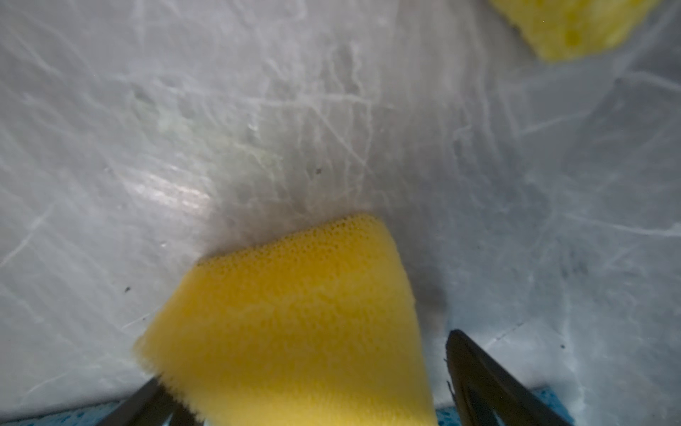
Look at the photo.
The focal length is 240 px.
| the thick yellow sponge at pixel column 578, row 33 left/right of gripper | right |
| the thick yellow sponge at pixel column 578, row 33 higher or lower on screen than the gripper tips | higher |
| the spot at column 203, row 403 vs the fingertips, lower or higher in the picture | lower |
